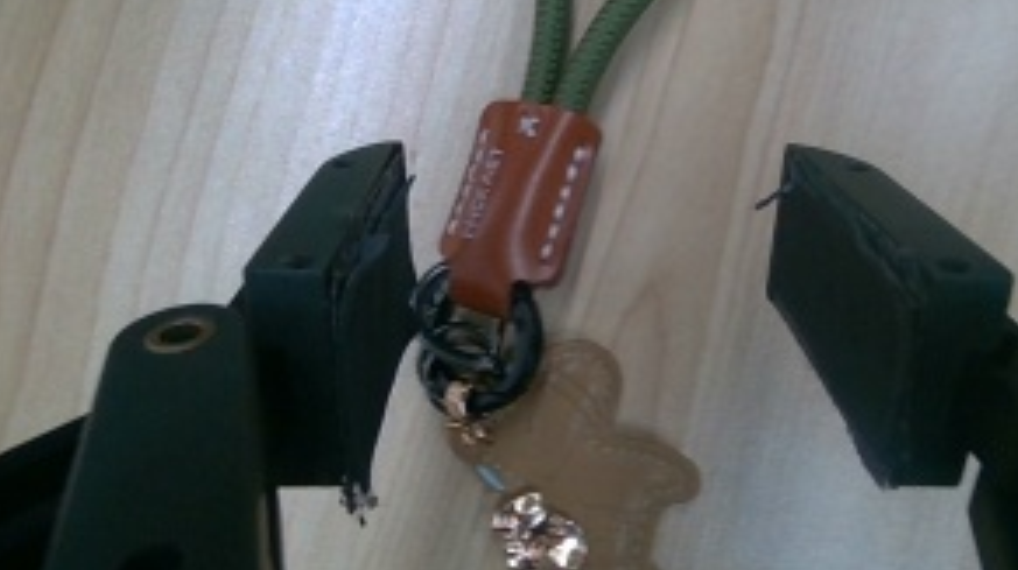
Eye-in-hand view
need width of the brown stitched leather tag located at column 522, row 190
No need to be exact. 2 centimetres
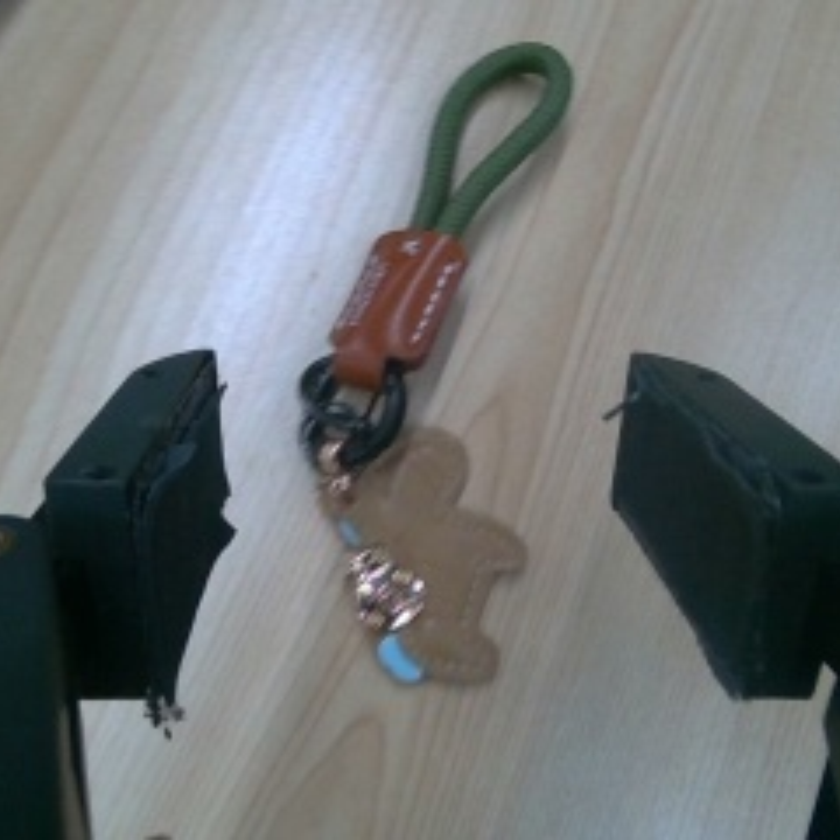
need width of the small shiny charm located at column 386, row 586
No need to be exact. 2 centimetres
